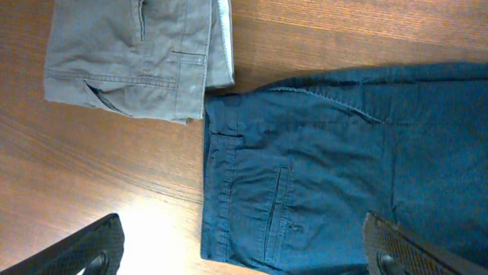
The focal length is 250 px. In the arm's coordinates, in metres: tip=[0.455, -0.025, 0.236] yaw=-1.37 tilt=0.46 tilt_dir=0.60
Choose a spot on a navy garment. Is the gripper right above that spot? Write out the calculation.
Navy garment: at (334, 145)
Going straight down, the gripper lands at: (277, 158)
Gap right in the image ≈ 0.072 m
Gap up in the image ≈ 0.018 m
Image right, in the arm's axes = (cos(yaw), sin(yaw)) = (cos(-1.37), sin(-1.37)) = (0.199, -0.980)
Image up, in the arm's axes = (-sin(yaw), cos(yaw)) = (0.980, 0.199)
Move = gap right × image right + gap up × image up = 0.072 × (0.199, -0.980) + 0.018 × (0.980, 0.199) = (0.032, -0.067) m
Goal = tip + move = (0.455, -0.025) + (0.032, -0.067) = (0.487, -0.092) m
Distance to move = √(0.032² + (-0.067)²) = 0.074 m
Lined up (within 0.02 m)? 0.074 ≥ 0.02, so no
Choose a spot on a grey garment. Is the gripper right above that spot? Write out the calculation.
Grey garment: at (139, 52)
Going straight down, the gripper lands at: (277, 158)
Gap right in the image ≈ -0.179 m
Gap up in the image ≈ 0.135 m
Image right, in the arm's axes = (cos(yaw), sin(yaw)) = (cos(-1.37), sin(-1.37)) = (0.199, -0.980)
Image up, in the arm's axes = (-sin(yaw), cos(yaw)) = (0.980, 0.199)
Move = gap right × image right + gap up × image up = -0.179 × (0.199, -0.980) + 0.135 × (0.980, 0.199) = (0.097, 0.202) m
Goal = tip + move = (0.455, -0.025) + (0.097, 0.202) = (0.552, 0.177) m
Distance to move = √(0.097² + 0.202²) = 0.224 m
Lined up (within 0.02 m)? 0.224 ≥ 0.02, so no
